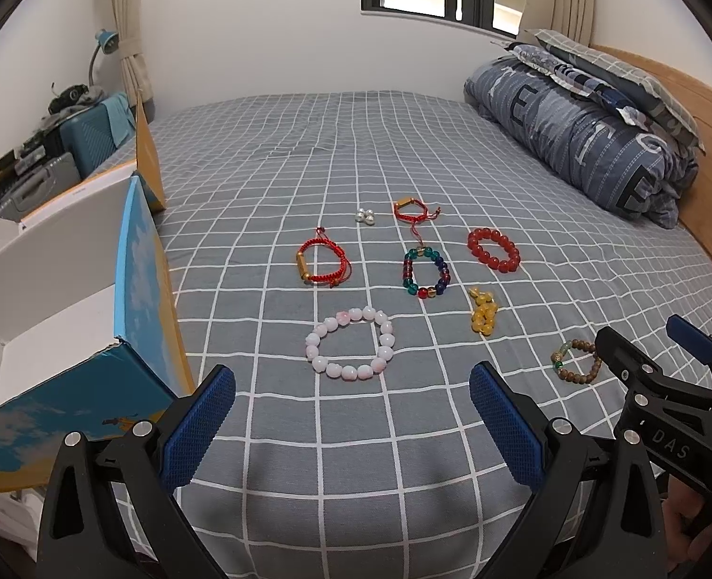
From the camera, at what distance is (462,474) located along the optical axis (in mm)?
154

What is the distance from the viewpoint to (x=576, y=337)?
0.240m

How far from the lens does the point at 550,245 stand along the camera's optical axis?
1.166ft

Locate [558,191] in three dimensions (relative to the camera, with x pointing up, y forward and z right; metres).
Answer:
(0.237, 0.551, 0.491)

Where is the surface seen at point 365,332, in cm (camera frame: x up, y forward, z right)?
(-3.6, 24.6, 0.8)

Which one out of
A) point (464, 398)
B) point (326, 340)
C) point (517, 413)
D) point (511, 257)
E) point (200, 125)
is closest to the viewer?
point (517, 413)

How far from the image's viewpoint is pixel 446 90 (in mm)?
1005

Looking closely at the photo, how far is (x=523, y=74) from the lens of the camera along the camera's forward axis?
66.9 cm

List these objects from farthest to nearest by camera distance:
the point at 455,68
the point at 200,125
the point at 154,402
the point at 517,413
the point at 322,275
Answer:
the point at 455,68
the point at 200,125
the point at 322,275
the point at 154,402
the point at 517,413

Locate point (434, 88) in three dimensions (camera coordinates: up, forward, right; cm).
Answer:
(85.8, 100.0, 33.9)

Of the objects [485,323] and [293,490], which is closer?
[293,490]

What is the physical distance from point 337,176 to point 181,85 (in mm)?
1086

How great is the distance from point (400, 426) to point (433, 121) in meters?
0.968

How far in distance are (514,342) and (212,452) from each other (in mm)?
265

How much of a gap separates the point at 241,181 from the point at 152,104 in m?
1.078

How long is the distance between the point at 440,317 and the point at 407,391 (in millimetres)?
84

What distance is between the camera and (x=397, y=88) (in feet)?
3.302

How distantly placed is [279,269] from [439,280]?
6.49 inches

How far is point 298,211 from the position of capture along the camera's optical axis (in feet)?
1.293

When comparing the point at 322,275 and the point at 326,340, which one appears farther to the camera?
the point at 322,275

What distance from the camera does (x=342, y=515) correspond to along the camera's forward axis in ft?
0.448

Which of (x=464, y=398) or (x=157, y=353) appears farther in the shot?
(x=464, y=398)

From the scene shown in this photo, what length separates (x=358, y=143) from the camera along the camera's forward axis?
677 millimetres
